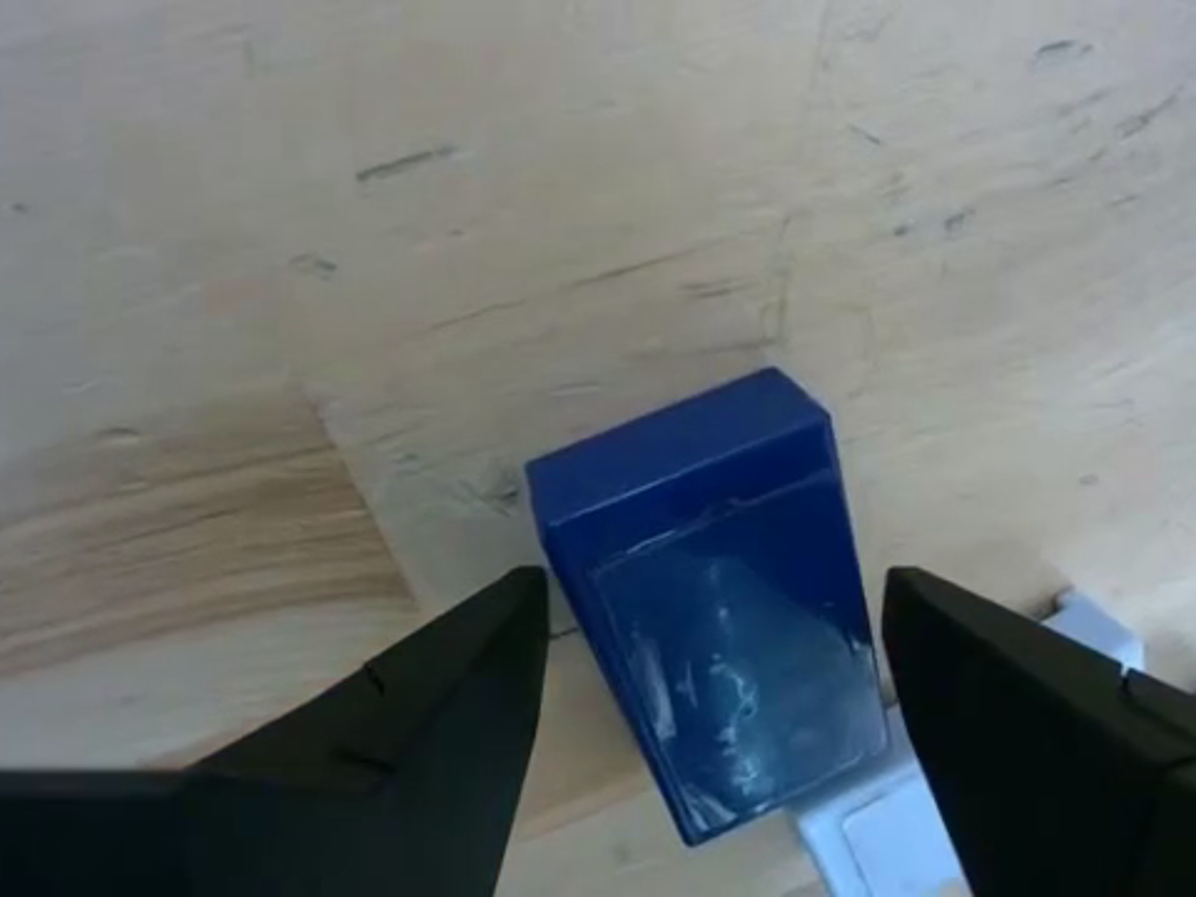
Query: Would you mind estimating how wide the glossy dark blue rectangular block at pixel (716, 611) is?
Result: 3.3 cm
